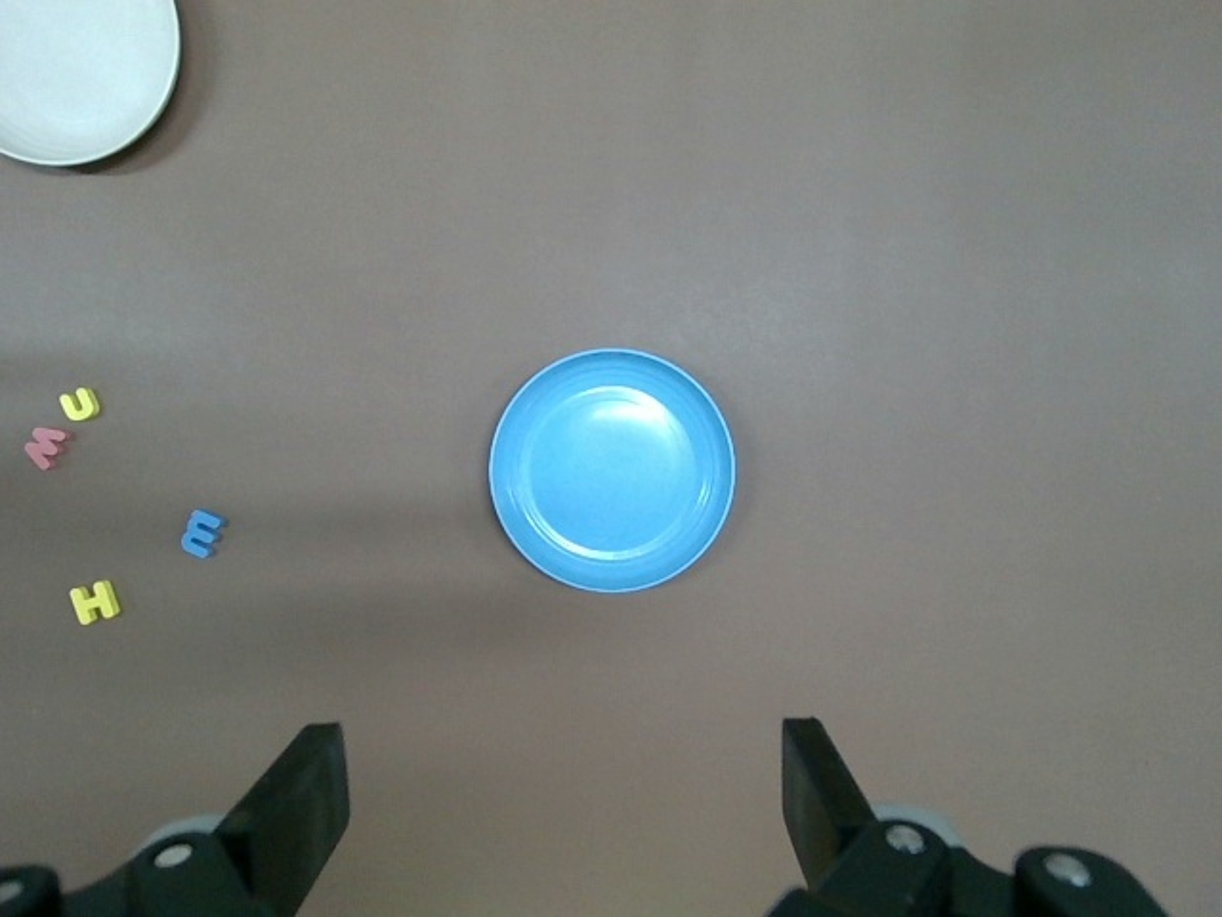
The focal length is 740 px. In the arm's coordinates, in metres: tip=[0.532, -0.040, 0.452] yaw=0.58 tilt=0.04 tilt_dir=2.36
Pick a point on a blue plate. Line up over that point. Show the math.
Blue plate: pixel (611, 470)
Going straight down, the gripper lands at: (601, 490)
Error right in the image ≈ 0.008 m
Error up in the image ≈ 0.016 m
Image right, in the arm's axes = (cos(yaw), sin(yaw)) = (cos(0.58), sin(0.58)) = (0.836, 0.548)
Image up, in the arm's axes = (-sin(yaw), cos(yaw)) = (-0.548, 0.836)
Move = error right × image right + error up × image up = 0.008 × (0.836, 0.548) + 0.016 × (-0.548, 0.836) = (-0.002, 0.018) m
Goal = tip + move = (0.532, -0.040) + (-0.002, 0.018) = (0.530, -0.022) m
Distance to move = √((-0.002)² + 0.018²) = 0.018 m
Lined up already (within 0.02 m)? 0.018 < 0.02, so yes
